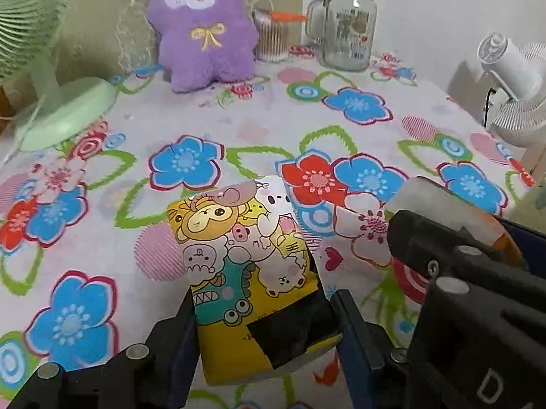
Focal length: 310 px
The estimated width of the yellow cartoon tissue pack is 4.5 centimeters.
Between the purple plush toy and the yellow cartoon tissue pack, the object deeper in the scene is the purple plush toy.
